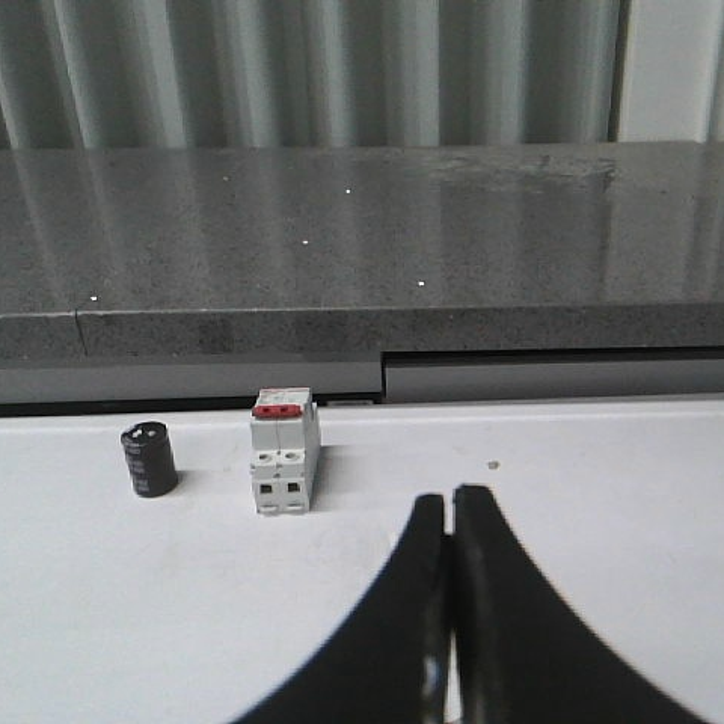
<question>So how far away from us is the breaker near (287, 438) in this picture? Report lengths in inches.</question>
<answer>around 19.5 inches</answer>
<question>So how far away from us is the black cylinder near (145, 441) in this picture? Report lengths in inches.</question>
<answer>around 19.8 inches</answer>
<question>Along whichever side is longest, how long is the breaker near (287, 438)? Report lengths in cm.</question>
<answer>around 8.4 centimetres</answer>
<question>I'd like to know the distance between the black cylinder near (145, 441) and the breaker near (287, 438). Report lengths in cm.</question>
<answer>around 9.7 centimetres</answer>
